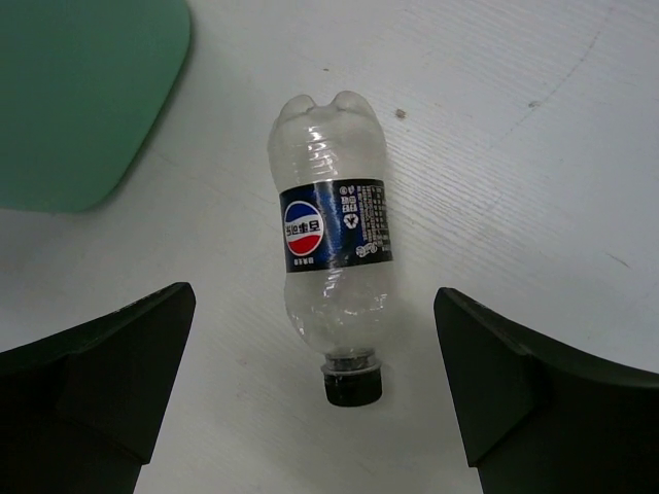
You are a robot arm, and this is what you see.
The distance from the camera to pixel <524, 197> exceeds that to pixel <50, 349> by 135 millimeters.
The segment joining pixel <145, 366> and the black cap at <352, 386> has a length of 115 millimeters.
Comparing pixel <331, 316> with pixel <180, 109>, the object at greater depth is pixel <180, 109>.
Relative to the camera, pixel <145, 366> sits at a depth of 115 millimeters.
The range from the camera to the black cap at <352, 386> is 204 millimeters.
